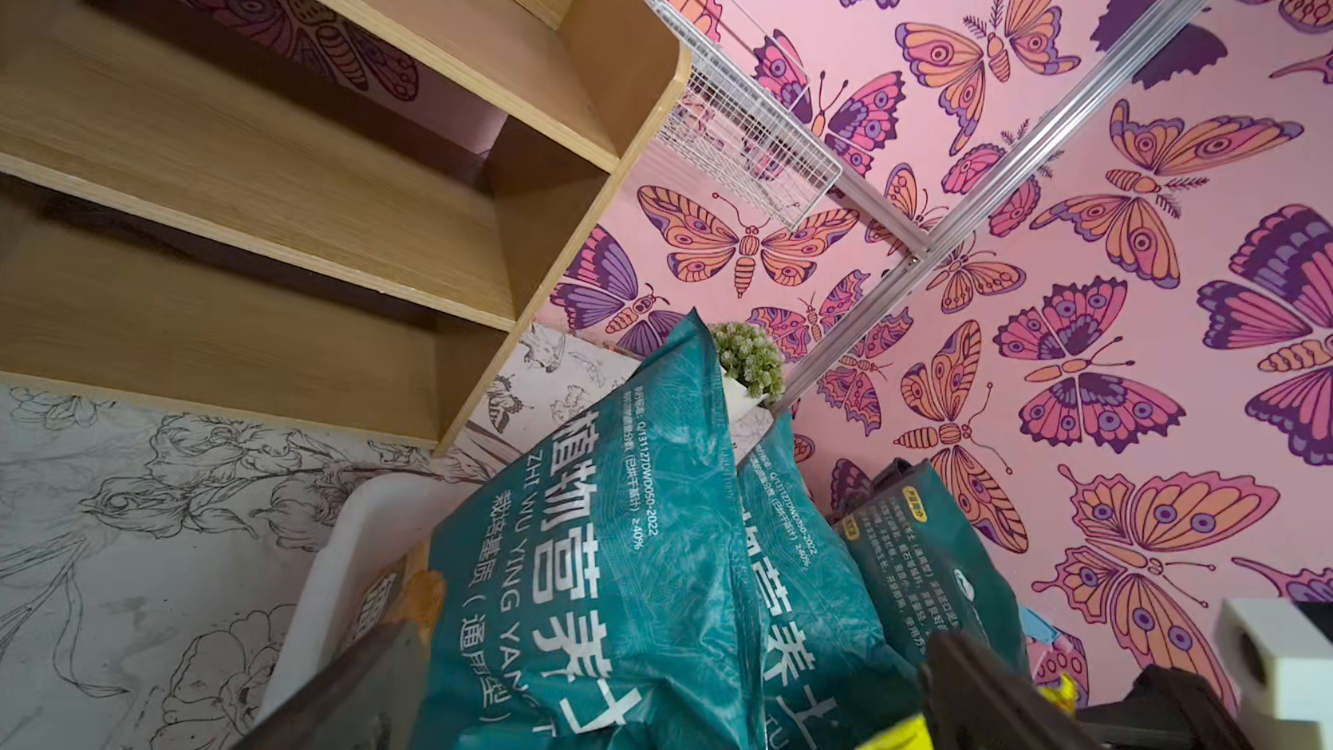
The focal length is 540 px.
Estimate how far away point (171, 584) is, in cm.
33.2
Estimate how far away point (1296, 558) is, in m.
0.55
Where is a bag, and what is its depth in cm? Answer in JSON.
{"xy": [589, 718], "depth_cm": 21.4}
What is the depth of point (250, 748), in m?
0.07
